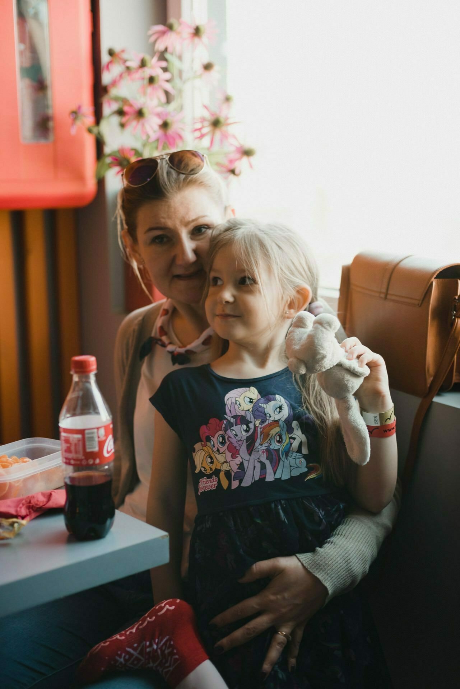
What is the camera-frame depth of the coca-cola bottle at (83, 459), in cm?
81.4
